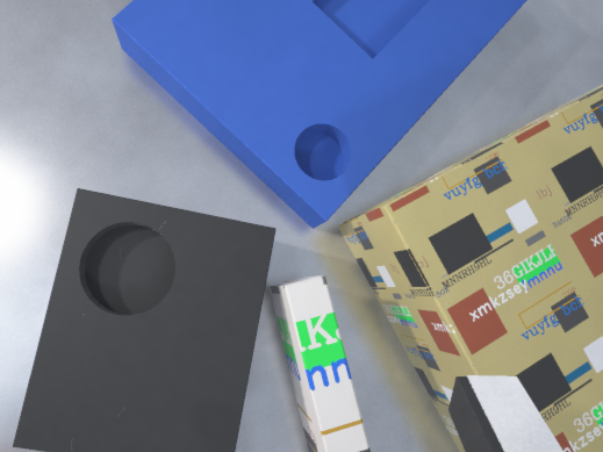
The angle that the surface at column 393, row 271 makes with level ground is 90°.
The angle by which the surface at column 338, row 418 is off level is 0°.
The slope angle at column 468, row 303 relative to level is 0°.
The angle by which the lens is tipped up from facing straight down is 14°.
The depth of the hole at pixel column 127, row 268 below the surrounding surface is 1 centimeter.
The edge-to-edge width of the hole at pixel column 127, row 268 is 4 centimeters.
